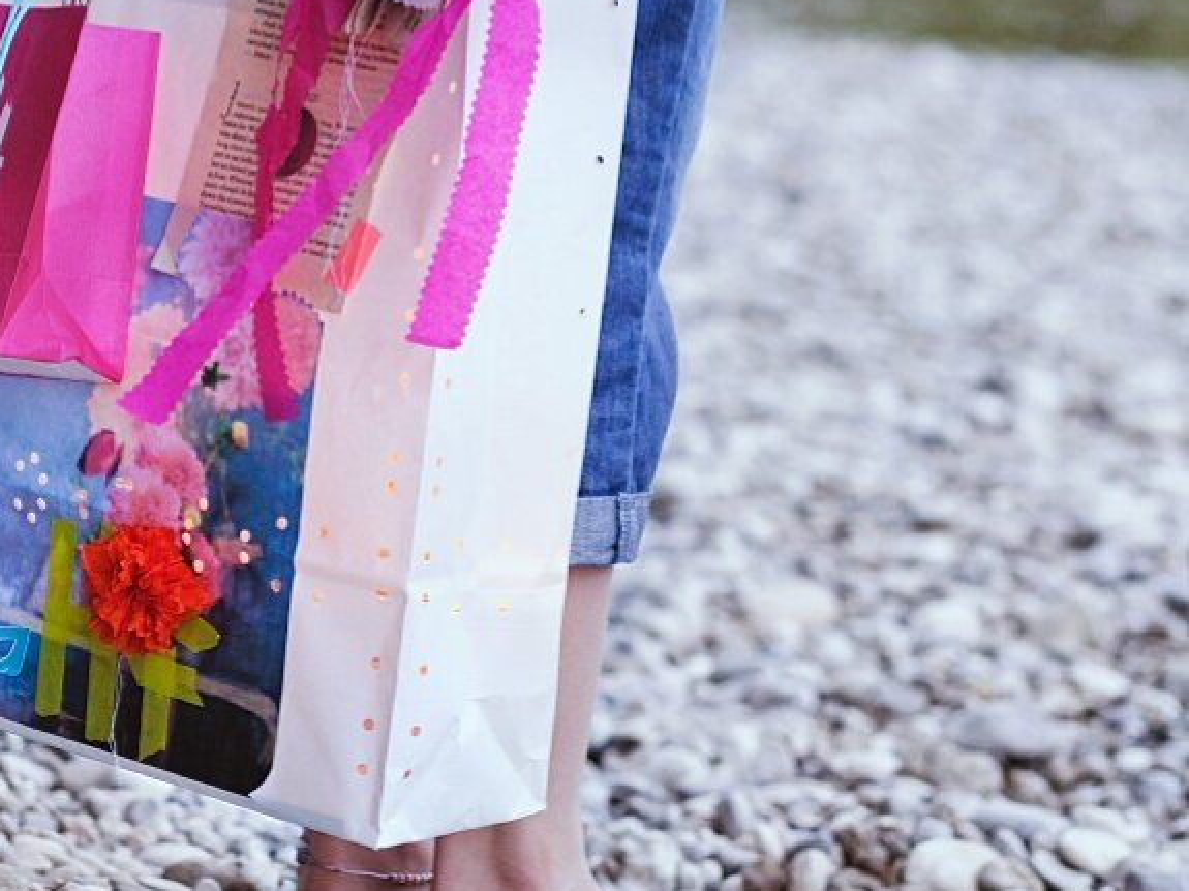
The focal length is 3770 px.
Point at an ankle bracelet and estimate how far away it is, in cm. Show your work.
Position in the image: (354, 869)
Endpoints: (298, 856), (429, 881)
Size in the image = √((429 - 298)² + (881 - 856)²) = 133 px
Actual size ≈ 6.7 cm
Distance = focal length × actual size / size in the image = 3770 × 6.7 / 133 = 189.9 cm
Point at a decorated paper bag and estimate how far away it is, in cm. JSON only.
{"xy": [313, 402], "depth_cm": 168.7}
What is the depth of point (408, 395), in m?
1.664
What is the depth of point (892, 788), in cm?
238.6
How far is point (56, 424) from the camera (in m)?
1.749
